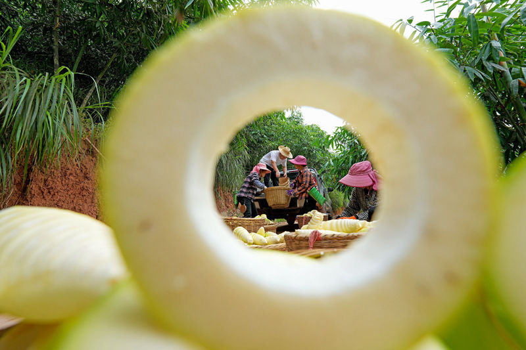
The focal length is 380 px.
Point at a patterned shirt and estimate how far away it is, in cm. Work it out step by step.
Position in the image: (360, 203)
Endpoints: (337, 217), (375, 190)
Apparent span = √((375 - 337)² + (217 - 190)²) = 47 px
Physical span ≈ 45.5 cm
Depth = focal length × physical span / apparent span = 380 × 45.5 / 47 = 367.9 cm
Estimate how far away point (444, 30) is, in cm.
288.9
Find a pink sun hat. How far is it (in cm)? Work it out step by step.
Position in the image: (361, 176)
Endpoints: (340, 179), (376, 175)
Apparent span = √((376 - 340)² + (179 - 175)²) = 36 px
Physical span ≈ 34.2 cm
Depth = focal length × physical span / apparent span = 380 × 34.2 / 36 = 361.0 cm
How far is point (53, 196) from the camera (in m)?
3.06
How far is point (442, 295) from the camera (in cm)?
75.7
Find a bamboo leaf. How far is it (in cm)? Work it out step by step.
Position in the image: (473, 29)
Endpoints: (470, 13), (476, 45)
Apparent span = √((476 - 470)² + (45 - 13)²) = 33 px
Physical span ≈ 20.7 cm
Depth = focal length × physical span / apparent span = 380 × 20.7 / 33 = 238.4 cm
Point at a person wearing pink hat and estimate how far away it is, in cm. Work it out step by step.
Position in the image: (361, 191)
Endpoints: (358, 219), (364, 160)
Apparent span = √((364 - 358)² + (219 - 160)²) = 59 px
Physical span ≈ 56.7 cm
Depth = focal length × physical span / apparent span = 380 × 56.7 / 59 = 365.2 cm
